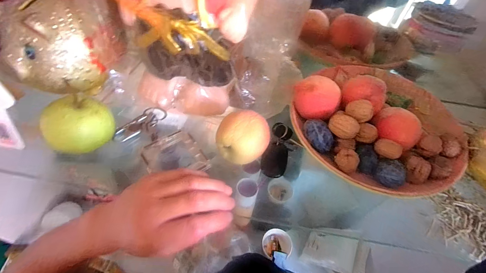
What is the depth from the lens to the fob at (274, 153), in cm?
34.4
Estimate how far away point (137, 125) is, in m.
0.344
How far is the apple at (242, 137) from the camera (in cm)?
31.2
